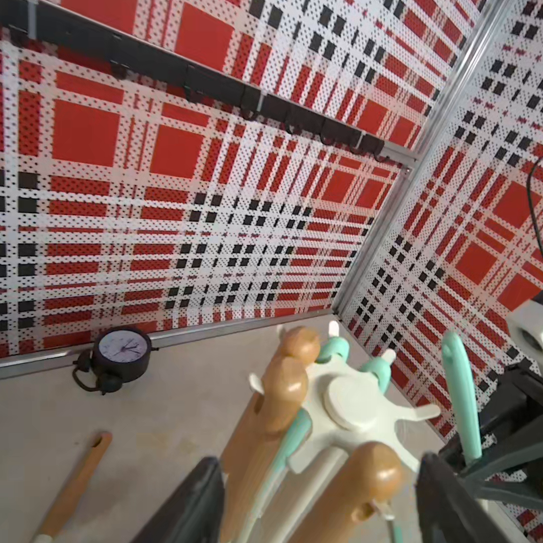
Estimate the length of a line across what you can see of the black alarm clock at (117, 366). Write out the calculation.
True span: about 8.2 cm
Edge pixels: (95, 342), (130, 380)
Apparent span = sqrt((130 - 95)^2 + (380 - 342)^2) = 52 px
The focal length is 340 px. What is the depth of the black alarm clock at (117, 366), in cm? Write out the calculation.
Distance from the camera = focal length * true span / apparent span = 340 * 8.2 / 52 = 53.6 cm
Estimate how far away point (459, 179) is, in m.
0.791
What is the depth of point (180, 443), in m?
0.524
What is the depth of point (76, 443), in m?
0.465
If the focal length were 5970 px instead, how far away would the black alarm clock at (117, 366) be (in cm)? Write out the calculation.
Distance from the camera = focal length * true span / apparent span = 5970 * 8.2 / 52 = 941.4 cm
